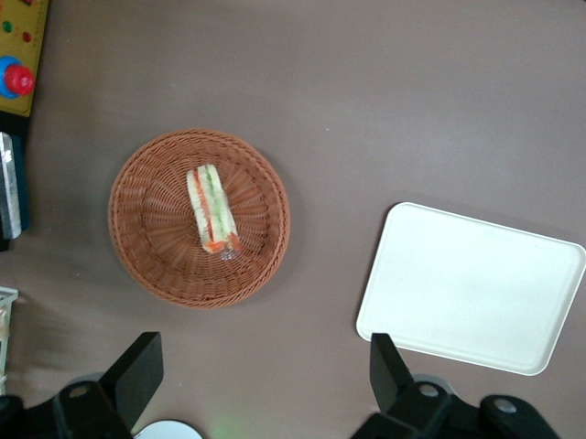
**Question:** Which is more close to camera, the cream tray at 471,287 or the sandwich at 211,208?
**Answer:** the sandwich

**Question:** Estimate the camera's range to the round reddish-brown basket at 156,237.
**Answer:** 61.6cm

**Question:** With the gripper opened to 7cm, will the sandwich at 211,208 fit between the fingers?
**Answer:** yes

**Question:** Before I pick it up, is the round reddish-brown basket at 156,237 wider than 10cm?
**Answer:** yes

